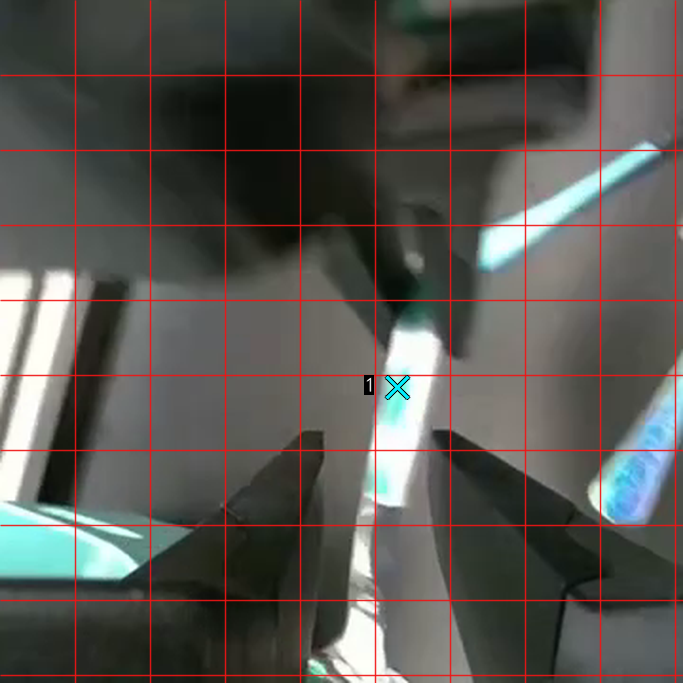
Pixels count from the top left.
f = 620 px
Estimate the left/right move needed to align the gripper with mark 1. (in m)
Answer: right 0.007 metres
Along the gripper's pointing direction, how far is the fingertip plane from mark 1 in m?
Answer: 0.026 metres
